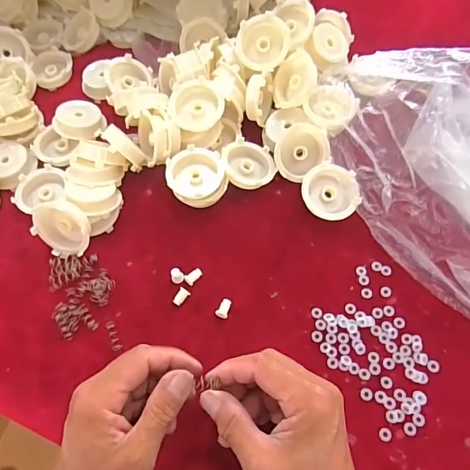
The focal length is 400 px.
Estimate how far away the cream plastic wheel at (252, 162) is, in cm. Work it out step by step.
Opposite edges: (222, 162), (274, 162)
Actual size ≈ 5.5 cm
Size in pixels = 274 - 222 = 52 px
Depth = focal length * actual size / size in pixels = 400 * 5.5 / 52 = 42.3 cm
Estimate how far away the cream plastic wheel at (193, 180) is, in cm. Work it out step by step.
Opposite edges: (165, 178), (227, 178)
Actual size ≈ 6.6 cm
Size in pixels = 227 - 165 = 62 px
Depth = focal length * actual size / size in pixels = 400 * 6.6 / 62 = 42.6 cm
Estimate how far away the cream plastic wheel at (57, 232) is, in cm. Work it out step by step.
Opposite edges: (30, 230), (91, 229)
Actual size ≈ 6.0 cm
Size in pixels = sqrt((91 - 30)^2 + (230 - 229)^2) = 61 px
Depth = focal length * actual size / size in pixels = 400 * 6.0 / 61 = 39.3 cm
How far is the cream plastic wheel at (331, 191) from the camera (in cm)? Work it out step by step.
Opposite edges: (301, 191), (360, 191)
Actual size ≈ 6.0 cm
Size in pixels = 360 - 301 = 59 px
Depth = focal length * actual size / size in pixels = 400 * 6.0 / 59 = 40.7 cm
